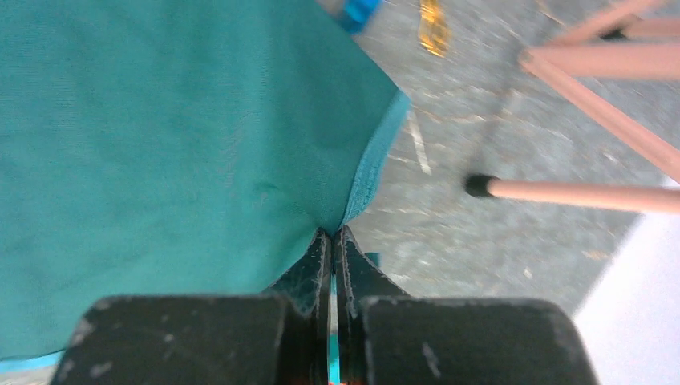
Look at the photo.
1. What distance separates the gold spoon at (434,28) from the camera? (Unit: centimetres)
23.4 cm.
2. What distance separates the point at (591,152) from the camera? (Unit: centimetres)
35.2 cm.
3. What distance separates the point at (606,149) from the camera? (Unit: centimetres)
36.0 cm.
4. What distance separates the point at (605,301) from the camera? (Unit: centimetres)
45.0 cm.
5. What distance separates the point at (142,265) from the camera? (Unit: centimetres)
21.2 cm.
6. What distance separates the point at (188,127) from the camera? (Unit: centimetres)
19.6 cm.
